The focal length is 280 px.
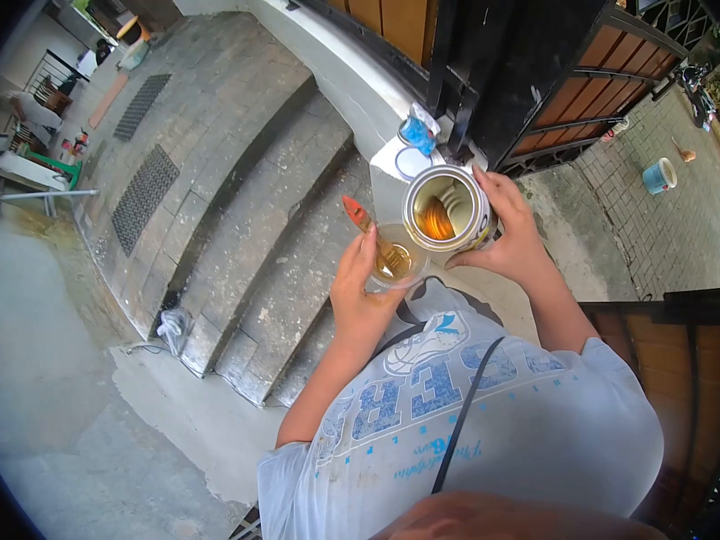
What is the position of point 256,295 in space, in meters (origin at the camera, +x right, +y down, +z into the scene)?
(-0.494, 0.124, 1.253)

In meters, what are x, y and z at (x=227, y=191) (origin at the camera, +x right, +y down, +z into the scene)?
(-0.592, -0.345, 1.098)

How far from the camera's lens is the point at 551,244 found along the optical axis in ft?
5.129

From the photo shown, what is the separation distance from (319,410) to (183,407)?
2.901ft

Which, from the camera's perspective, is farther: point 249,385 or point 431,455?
point 249,385

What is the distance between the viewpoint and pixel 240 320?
1.229 m

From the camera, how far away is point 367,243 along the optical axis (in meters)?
0.331

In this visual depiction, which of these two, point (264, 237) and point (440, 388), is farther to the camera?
point (264, 237)

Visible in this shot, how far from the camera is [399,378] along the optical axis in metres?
0.301

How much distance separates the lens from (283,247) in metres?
1.254

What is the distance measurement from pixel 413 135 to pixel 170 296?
121.1cm

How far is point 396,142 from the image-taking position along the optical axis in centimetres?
61.6

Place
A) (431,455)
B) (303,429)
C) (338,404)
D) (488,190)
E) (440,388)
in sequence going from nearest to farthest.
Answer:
(431,455), (440,388), (488,190), (338,404), (303,429)

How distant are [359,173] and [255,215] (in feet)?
1.672

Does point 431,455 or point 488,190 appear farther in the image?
point 488,190

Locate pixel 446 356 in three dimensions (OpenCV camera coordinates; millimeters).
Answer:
(95, 95, 283)

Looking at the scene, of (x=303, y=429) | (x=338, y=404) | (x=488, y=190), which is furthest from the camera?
(x=303, y=429)

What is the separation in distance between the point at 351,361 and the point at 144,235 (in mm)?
1307

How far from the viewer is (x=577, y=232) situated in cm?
161.6

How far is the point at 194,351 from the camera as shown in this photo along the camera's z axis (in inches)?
43.86

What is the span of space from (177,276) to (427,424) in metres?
1.238

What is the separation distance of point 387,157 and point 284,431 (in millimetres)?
610

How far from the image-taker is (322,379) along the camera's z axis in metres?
0.369
